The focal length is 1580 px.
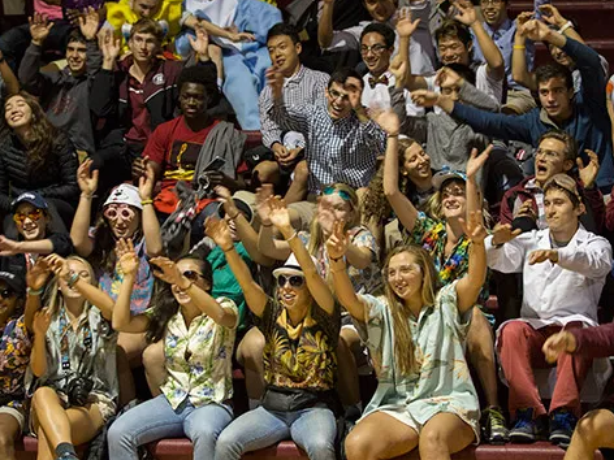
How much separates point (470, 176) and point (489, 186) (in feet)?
4.14

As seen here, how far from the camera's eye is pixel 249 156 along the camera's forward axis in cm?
811

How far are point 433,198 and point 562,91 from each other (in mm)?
933

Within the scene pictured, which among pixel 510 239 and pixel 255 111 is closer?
pixel 510 239

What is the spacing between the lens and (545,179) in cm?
708

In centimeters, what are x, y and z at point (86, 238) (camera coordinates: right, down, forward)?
(-106, 4, 764)

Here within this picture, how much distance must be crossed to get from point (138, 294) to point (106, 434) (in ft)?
2.64

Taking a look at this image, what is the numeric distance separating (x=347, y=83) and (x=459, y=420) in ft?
6.93

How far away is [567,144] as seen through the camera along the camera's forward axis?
23.4 ft

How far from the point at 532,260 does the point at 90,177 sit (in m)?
2.68

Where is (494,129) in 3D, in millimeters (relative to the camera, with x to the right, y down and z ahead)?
(917, -492, 7689)

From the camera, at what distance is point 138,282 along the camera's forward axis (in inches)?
292

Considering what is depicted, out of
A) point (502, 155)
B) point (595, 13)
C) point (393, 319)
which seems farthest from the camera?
point (595, 13)

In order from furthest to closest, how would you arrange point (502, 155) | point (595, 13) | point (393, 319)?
point (595, 13), point (502, 155), point (393, 319)

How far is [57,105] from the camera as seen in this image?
29.6 ft

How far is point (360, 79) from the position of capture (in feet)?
25.7

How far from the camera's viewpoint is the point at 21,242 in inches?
297

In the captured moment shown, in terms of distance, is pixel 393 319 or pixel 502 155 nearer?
pixel 393 319

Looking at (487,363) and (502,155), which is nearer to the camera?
(487,363)

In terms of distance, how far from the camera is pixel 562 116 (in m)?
7.63

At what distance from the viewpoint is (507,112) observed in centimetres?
814

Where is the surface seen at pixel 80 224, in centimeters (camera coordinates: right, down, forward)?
(-109, -3, 762)

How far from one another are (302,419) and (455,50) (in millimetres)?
2575
